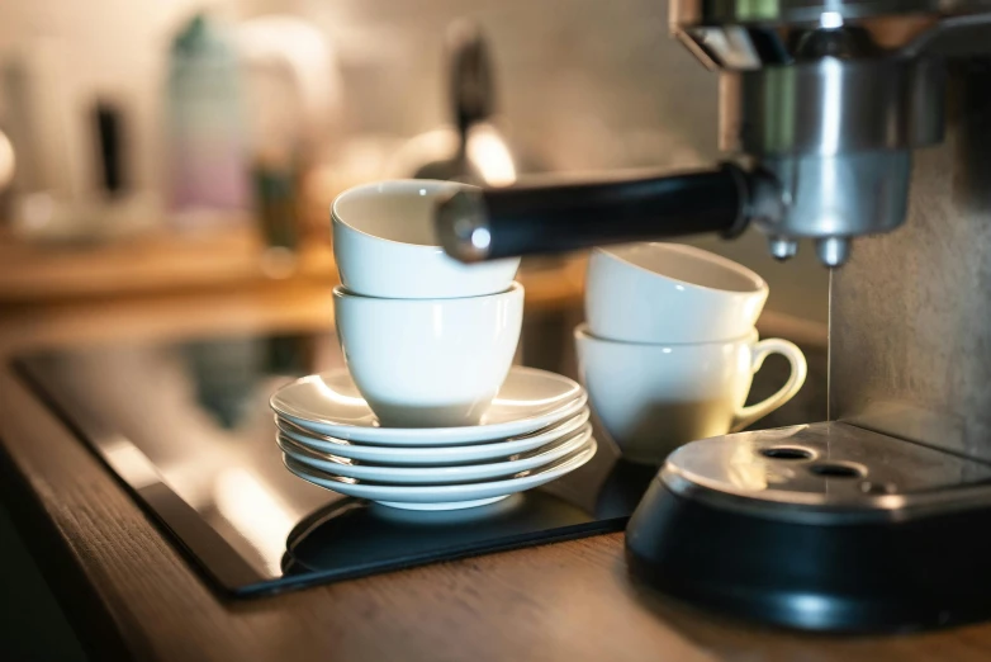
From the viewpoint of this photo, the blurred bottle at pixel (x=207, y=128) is 174cm away.
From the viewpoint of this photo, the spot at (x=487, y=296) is 75cm away.
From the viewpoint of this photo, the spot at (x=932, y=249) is 72cm away.
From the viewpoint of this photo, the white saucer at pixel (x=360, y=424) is 78cm away.
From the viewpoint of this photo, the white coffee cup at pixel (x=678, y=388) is 79cm away.
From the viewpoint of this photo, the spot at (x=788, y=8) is 63cm away.
